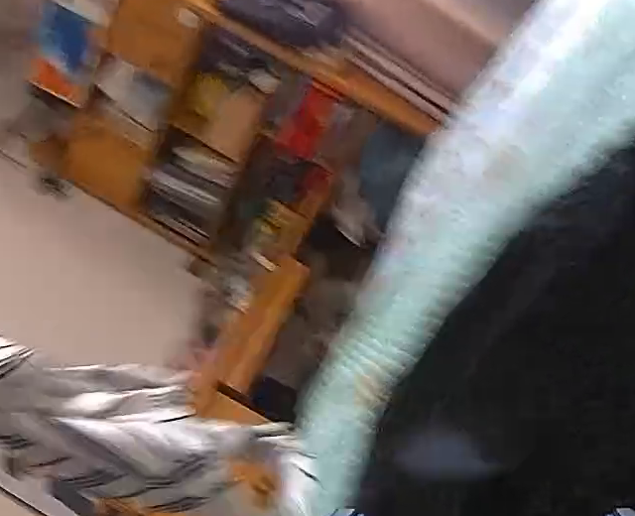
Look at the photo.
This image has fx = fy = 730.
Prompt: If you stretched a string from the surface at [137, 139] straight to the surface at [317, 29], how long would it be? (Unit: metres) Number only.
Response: 0.84

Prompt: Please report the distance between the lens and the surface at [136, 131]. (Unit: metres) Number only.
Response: 2.79

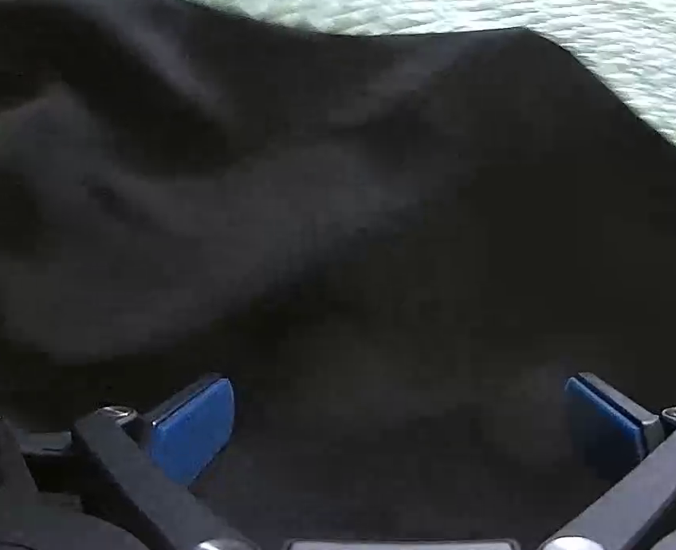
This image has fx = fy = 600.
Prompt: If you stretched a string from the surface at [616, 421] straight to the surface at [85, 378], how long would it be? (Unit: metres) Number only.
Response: 0.14

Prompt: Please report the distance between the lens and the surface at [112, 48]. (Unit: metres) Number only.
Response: 0.22

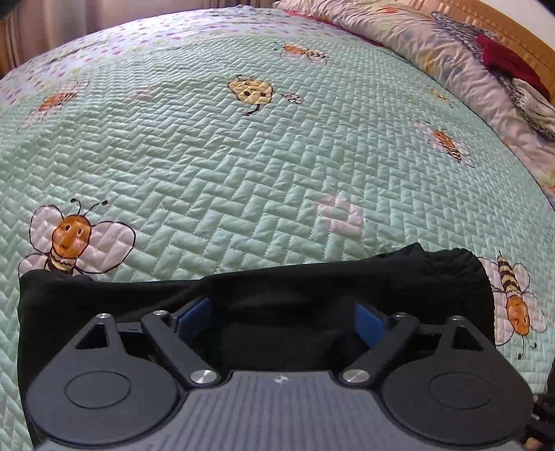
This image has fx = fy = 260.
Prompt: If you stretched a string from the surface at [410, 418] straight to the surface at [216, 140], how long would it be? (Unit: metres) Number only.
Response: 0.31

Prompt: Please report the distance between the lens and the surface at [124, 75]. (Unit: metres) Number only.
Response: 0.39

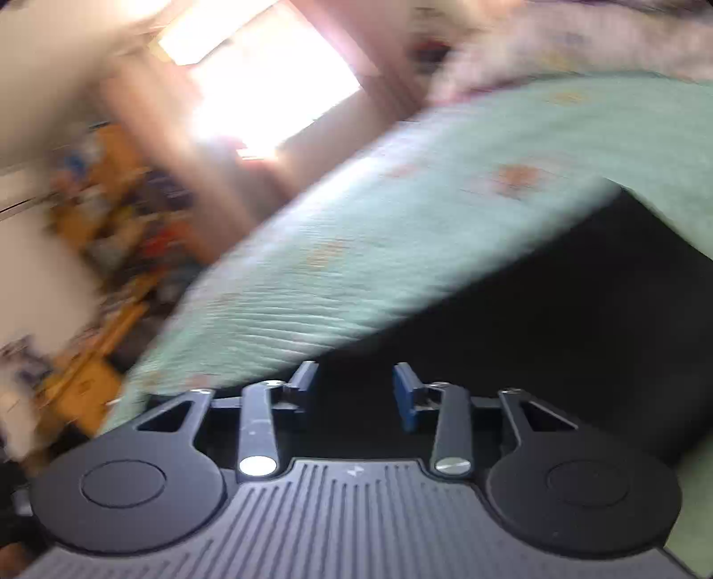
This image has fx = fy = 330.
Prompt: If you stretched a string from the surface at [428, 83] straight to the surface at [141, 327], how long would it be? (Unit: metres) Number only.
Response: 2.77

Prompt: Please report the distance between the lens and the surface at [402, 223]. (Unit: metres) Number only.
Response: 0.47

